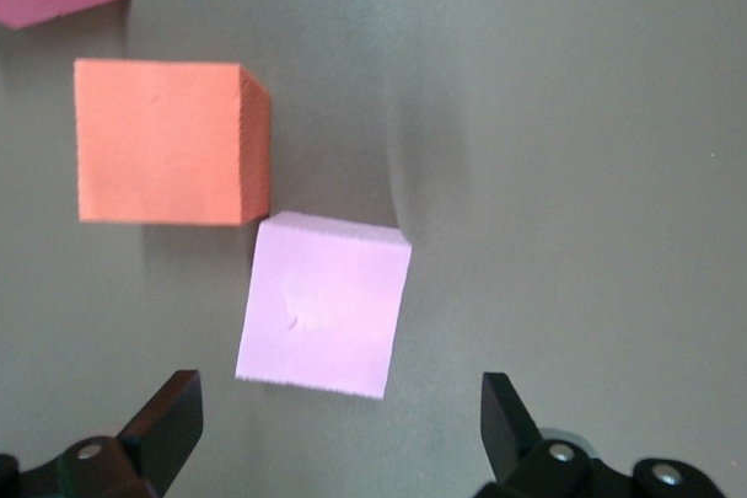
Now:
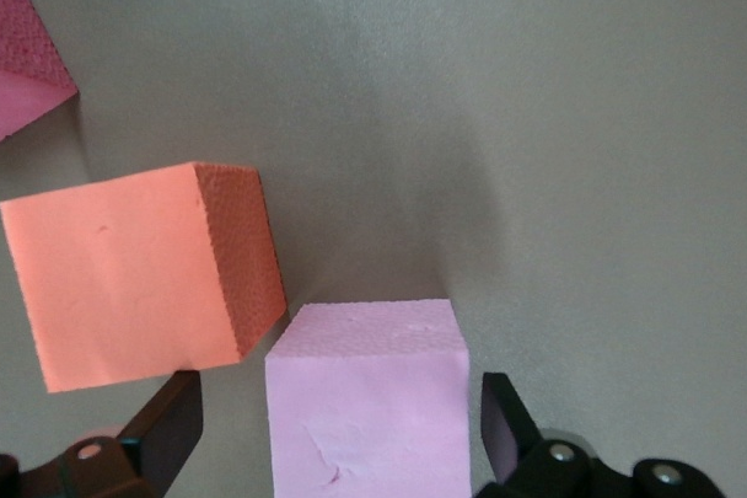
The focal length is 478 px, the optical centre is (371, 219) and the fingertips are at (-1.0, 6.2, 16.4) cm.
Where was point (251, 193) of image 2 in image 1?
[263, 109]
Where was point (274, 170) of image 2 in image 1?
[283, 97]
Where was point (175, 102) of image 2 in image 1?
[212, 23]
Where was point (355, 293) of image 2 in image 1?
[326, 210]
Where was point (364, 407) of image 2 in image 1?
[325, 275]
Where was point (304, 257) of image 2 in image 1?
[291, 173]
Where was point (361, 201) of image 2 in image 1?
[348, 137]
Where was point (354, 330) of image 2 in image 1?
[326, 227]
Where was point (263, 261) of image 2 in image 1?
[262, 164]
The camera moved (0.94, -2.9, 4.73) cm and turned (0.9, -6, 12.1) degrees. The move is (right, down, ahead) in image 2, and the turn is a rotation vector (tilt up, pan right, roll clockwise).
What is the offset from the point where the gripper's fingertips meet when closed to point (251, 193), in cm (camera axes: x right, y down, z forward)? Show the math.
In image 1: (263, 109)
Lens distortion: small
Without the rotation = (263, 109) rotated by (-0.9, 6, -12.1) degrees = (295, 138)
Parallax in y = 138 - 193 = -55 px
Pixels from centre = 138 - 219 = -81 px
Depth = (focal length × move down - pixels from centre × move ahead) / parallax = (478 × (-2.9) - (-81) × 4.73) / (-55) = (-1386.2 - (-383.13)) / (-55) = -1003.07 / (-55) = 18.2 cm
Right of the camera = (x - centre x) × depth / focal length = (251 - 371) × 18.2 / 478 = -4.6 cm
Down from the camera = (y - centre y) × depth / focal length = (193 - 219) × 18.2 / 478 = -1.0 cm
From the fingertips = (right, down, depth) - fingertips = (-4.6, -1.0, 18.2) - (-1.0, 6.2, 16.4) = (-3.6, -7.2, 1.8) cm
Would the fingertips close on that exact spot? no
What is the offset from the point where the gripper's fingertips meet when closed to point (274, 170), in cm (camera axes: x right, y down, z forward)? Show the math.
In image 1: (283, 97)
Lens distortion: small
Without the rotation = (283, 97) rotated by (-0.9, 6, -12.1) degrees = (312, 122)
Parallax in y = 122 - 170 = -48 px
Pixels from centre = 122 - 219 = -97 px
Depth = (focal length × move down - pixels from centre × move ahead) / parallax = (478 × (-2.9) - (-97) × 4.73) / (-48) = (-1386.2 - (-458.81)) / (-48) = -927.39 / (-48) = 19.3 cm
Right of the camera = (x - centre x) × depth / focal length = (274 - 371) × 19.3 / 478 = -3.9 cm
Down from the camera = (y - centre y) × depth / focal length = (170 - 219) × 19.3 / 478 = -2.0 cm
From the fingertips = (right, down, depth) - fingertips = (-3.9, -2.0, 19.3) - (-1.0, 6.2, 16.4) = (-2.9, -8.2, 2.9) cm
Would the fingertips close on that exact spot? no
